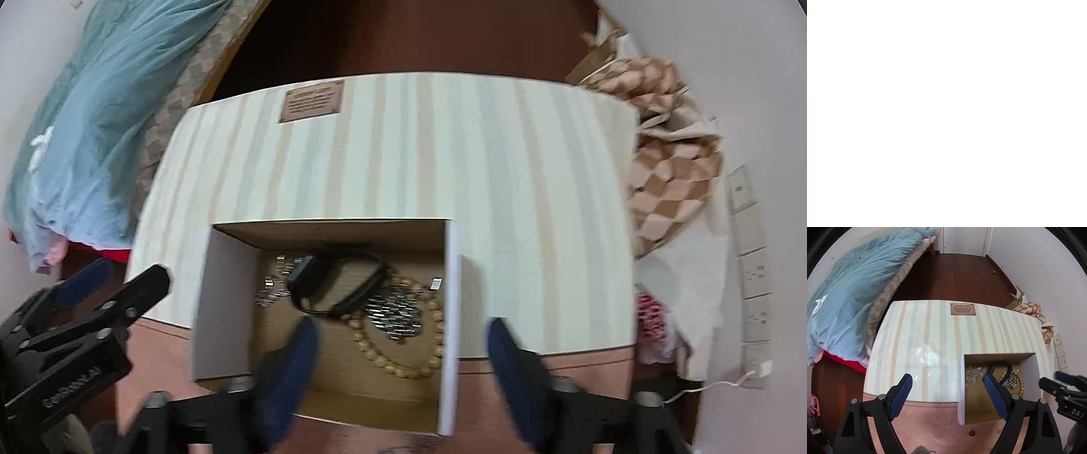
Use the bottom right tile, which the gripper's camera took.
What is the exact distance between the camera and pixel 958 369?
0.240 meters

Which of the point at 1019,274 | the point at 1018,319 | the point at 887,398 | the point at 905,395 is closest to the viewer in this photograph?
the point at 887,398

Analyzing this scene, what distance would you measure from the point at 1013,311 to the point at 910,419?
17.74 inches

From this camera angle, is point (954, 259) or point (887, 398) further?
point (954, 259)

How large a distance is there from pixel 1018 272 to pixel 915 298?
47.68 inches

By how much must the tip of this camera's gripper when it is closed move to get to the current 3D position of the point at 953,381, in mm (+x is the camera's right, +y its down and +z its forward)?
(13, 45, 98)

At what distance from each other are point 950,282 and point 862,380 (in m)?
1.289

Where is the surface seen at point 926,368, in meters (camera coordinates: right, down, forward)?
(-0.047, 0.053, 0.239)

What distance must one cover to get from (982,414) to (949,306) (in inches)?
12.03

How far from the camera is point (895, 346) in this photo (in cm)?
25.9

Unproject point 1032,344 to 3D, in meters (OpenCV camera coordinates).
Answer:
(0.279, -0.004, 0.270)

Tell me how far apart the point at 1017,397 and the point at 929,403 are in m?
0.192

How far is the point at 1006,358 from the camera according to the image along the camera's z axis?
7.88 inches

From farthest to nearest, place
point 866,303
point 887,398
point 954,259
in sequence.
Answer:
point 954,259
point 866,303
point 887,398

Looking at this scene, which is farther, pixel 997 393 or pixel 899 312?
pixel 899 312

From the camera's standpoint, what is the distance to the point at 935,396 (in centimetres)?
21.4

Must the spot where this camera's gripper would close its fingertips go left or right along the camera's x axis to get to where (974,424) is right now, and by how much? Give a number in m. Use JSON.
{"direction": "right", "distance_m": 0.042}

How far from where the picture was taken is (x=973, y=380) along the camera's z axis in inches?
8.93

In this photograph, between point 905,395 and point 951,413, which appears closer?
point 905,395

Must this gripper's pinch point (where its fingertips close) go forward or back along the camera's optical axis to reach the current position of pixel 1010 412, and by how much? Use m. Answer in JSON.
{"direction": "back", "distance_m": 0.077}

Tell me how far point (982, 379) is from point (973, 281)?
124.4 cm

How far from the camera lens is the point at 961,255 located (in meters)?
1.540

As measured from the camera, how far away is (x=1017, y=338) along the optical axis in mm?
277

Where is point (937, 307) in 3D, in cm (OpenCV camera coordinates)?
(-3.2, -11.8, 31.4)

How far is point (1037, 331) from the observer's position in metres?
0.293

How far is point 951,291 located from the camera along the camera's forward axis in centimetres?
99.5

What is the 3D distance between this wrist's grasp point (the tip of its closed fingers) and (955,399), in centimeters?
11.7
